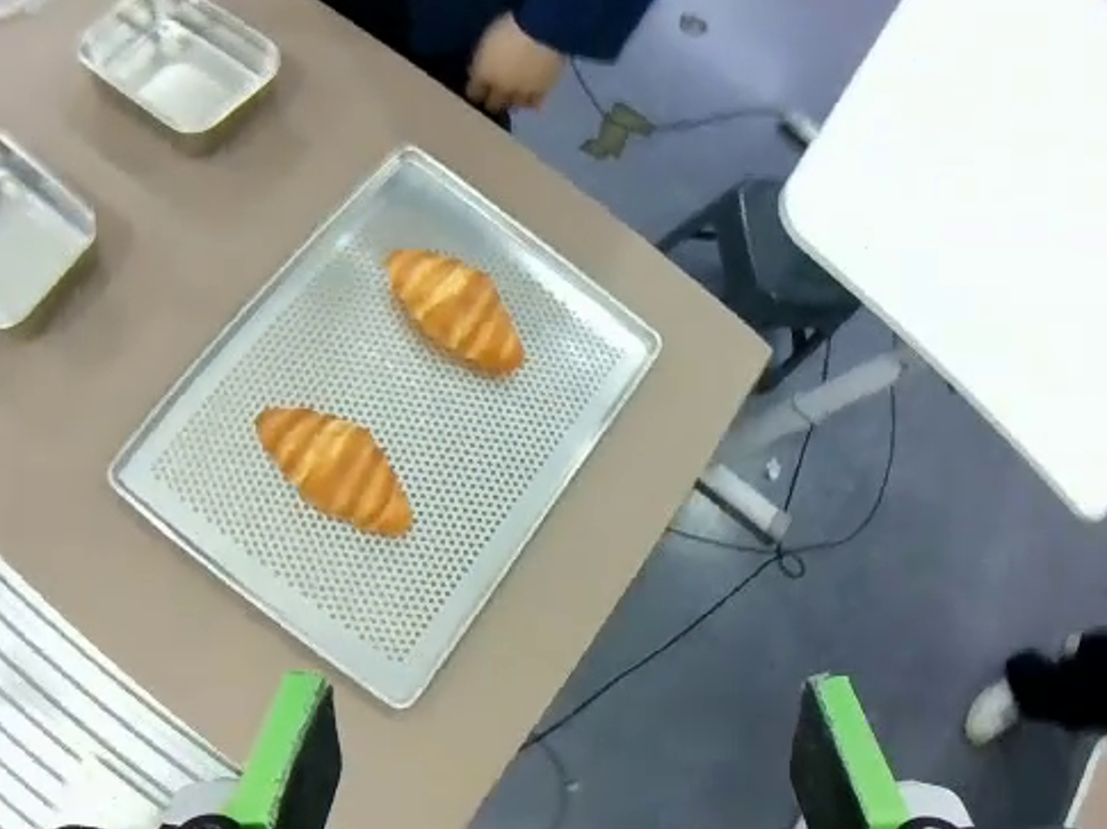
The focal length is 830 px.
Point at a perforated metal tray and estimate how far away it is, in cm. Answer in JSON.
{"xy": [485, 453], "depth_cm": 69.7}
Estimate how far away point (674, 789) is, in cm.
157.7
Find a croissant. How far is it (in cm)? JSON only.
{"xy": [332, 460], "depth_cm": 60.9}
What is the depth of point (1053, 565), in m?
2.010
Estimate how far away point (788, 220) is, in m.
0.868
